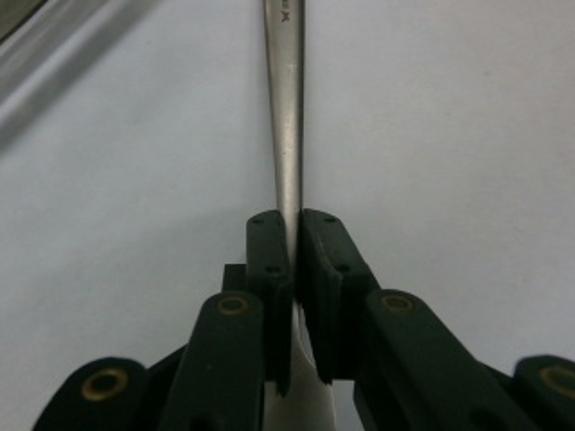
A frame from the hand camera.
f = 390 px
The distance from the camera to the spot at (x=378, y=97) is 12.2 centimeters.
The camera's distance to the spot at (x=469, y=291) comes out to 12.4 centimeters.
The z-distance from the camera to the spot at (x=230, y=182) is 11.5 centimeters.
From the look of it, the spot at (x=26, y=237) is 10.6 centimeters from the camera.
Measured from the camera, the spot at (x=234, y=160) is 11.5 centimeters away.
